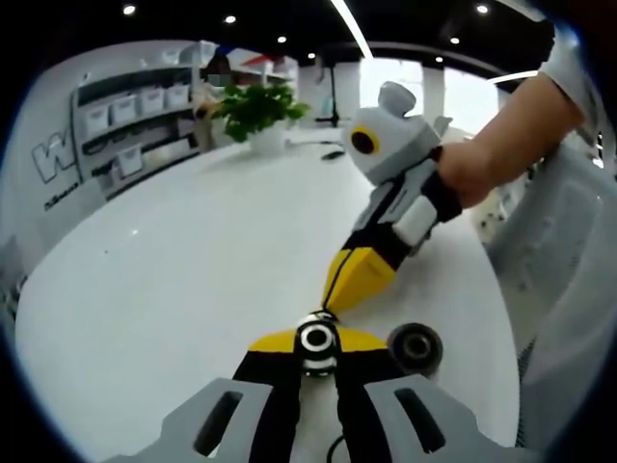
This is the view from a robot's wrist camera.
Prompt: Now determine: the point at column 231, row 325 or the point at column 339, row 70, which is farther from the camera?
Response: The point at column 339, row 70

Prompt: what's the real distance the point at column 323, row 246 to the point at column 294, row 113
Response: 611 millimeters

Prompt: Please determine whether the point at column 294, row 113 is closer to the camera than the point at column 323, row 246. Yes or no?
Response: No

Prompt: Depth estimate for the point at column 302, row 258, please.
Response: 215 millimeters

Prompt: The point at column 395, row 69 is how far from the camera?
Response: 3326 millimeters

